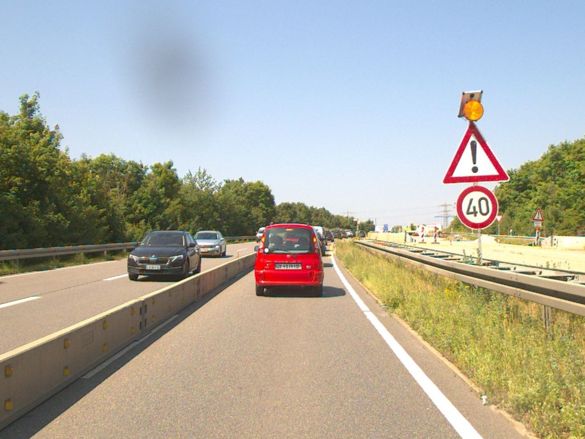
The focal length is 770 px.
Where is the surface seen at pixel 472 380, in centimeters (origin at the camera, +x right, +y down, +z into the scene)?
(182, 154, 766)

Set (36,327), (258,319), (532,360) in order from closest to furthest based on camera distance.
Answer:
(532,360), (36,327), (258,319)

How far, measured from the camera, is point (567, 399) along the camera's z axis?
19.5ft

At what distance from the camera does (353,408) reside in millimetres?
6724

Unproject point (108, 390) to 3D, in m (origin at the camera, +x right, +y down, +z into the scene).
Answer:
(-1.76, 1.57, 7.37)

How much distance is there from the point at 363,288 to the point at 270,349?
1059 cm

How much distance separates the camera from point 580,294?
25.0 ft

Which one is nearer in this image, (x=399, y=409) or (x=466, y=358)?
(x=399, y=409)

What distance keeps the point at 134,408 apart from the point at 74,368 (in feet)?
4.01

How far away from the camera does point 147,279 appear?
77.8ft

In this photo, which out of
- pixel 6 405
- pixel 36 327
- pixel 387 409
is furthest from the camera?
pixel 36 327

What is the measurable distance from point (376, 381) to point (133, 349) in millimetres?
3575

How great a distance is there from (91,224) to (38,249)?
44.0 feet

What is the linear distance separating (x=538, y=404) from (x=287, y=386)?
2678 mm

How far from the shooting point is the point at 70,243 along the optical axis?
37691 millimetres

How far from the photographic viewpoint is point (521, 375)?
6.96m

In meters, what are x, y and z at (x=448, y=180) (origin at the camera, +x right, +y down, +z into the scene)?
(2.69, -0.65, 13.17)

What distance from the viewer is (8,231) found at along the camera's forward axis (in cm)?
3398

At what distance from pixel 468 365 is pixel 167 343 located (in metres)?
4.31

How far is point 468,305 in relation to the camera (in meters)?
11.6

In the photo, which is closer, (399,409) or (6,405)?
(6,405)

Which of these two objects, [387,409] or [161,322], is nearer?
[387,409]

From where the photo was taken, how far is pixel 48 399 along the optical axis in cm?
697
